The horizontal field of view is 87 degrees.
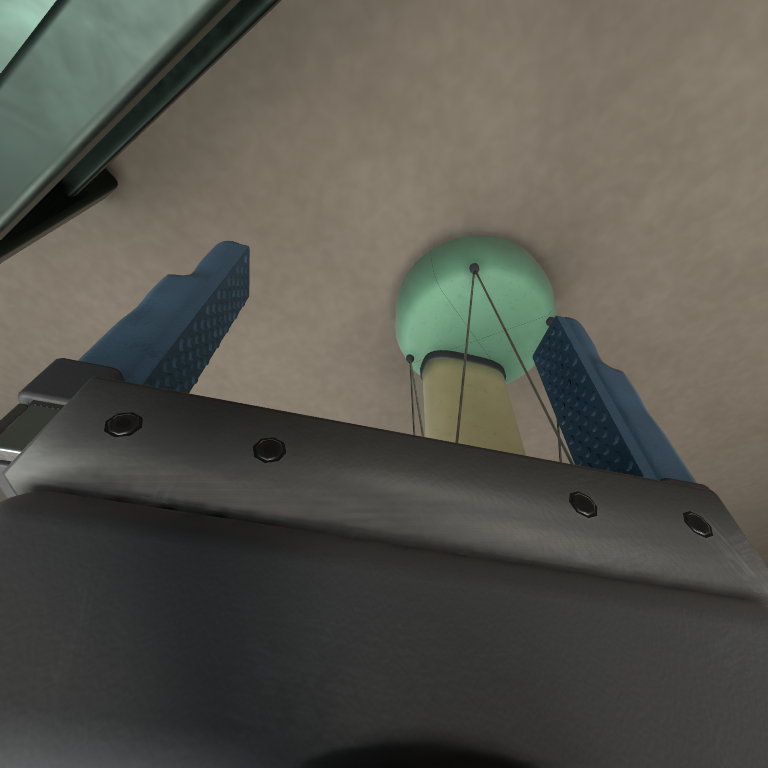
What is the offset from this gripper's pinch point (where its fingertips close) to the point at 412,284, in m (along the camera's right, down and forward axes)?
(0.083, -0.283, 1.123)

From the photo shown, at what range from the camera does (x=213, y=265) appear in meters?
0.121

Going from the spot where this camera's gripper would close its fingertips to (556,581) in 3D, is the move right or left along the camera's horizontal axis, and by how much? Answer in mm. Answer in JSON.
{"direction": "right", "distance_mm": 16}

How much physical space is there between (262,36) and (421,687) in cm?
133.1

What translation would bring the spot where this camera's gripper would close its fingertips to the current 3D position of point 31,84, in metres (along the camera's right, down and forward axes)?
(-0.299, -0.219, 0.186)

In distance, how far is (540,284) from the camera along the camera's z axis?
1.204 meters

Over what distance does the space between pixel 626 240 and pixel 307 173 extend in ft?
3.349

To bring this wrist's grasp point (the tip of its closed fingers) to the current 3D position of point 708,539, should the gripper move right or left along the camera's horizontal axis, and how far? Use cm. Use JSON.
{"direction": "right", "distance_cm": 4.6}

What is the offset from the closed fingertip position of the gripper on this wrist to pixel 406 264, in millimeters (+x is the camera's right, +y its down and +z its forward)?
(70, -378, 1230)

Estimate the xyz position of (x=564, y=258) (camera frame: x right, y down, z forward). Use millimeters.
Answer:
(599, -417, 1345)

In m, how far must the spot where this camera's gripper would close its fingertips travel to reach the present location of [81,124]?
0.393

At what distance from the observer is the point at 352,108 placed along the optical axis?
1.085 meters

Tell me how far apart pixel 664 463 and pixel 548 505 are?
5.3 cm

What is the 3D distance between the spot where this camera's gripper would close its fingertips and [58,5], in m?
0.388

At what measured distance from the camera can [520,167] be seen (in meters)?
1.166

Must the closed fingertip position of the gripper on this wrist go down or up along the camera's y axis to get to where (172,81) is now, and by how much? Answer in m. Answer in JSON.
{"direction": "up", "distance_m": 0.627}

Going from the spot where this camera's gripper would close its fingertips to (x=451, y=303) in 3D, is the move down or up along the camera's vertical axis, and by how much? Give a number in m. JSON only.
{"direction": "up", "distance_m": 0.215}

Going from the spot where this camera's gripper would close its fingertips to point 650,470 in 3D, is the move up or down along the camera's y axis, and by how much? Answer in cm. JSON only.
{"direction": "down", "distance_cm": 4.9}

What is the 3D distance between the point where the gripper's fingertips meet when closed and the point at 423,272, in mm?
1152

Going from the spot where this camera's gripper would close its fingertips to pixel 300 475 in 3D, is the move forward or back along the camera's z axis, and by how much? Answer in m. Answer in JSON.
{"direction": "back", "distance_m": 0.092}
